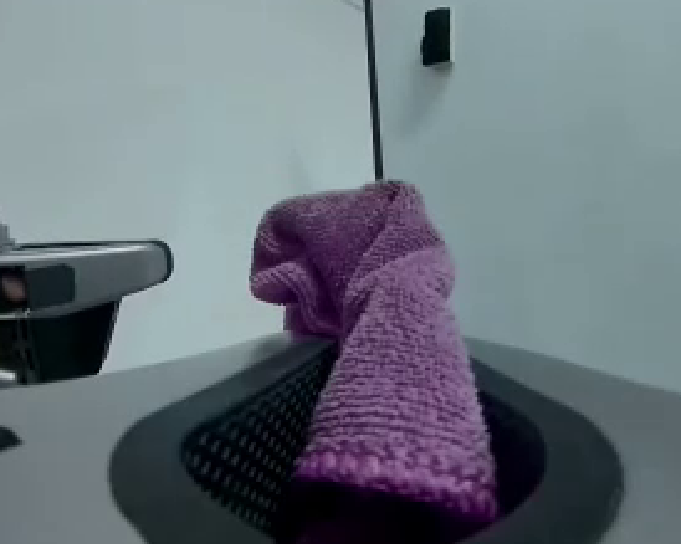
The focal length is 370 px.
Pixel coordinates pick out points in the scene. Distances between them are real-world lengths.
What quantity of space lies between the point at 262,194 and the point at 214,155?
0.174 metres

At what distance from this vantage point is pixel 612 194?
432 mm

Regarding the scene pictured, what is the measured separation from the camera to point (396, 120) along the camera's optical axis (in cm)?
67.7

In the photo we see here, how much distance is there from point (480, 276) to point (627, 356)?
0.248 m

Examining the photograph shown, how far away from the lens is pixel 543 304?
52.6 cm

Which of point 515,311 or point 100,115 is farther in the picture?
point 100,115

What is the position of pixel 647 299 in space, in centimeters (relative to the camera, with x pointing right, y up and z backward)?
(40.1, -6.3, -42.1)

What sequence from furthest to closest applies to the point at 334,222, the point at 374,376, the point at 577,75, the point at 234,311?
1. the point at 234,311
2. the point at 577,75
3. the point at 334,222
4. the point at 374,376

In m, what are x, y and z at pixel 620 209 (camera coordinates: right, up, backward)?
(0.379, 0.063, -0.429)

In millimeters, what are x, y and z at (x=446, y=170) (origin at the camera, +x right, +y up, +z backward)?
(183, 171, -615)

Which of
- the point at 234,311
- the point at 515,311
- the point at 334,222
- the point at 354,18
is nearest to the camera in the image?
the point at 334,222

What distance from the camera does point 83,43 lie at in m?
0.681

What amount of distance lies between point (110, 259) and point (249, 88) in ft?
3.170

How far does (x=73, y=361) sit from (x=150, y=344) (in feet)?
2.207

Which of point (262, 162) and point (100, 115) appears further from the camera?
point (262, 162)

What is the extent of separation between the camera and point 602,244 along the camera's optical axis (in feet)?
1.488

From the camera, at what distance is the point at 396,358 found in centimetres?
7.5

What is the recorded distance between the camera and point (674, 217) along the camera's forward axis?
1.244 ft

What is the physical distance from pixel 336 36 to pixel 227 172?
29.10 inches

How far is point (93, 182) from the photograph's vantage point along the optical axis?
74.3 cm

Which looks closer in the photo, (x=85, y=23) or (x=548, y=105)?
(x=548, y=105)

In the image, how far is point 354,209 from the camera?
108 millimetres

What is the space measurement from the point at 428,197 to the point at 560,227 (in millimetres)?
236
